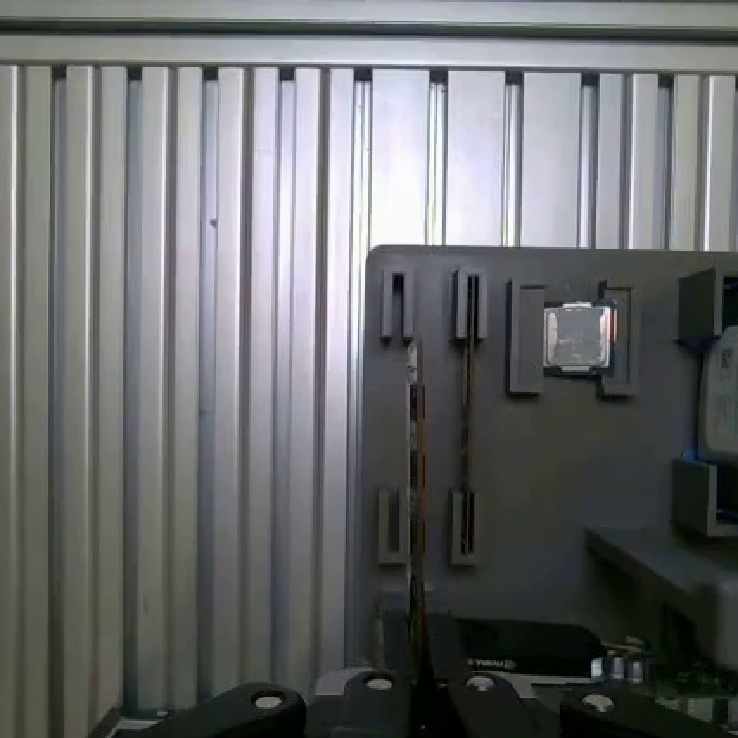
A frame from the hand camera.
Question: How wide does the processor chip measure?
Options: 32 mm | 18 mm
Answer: 32 mm

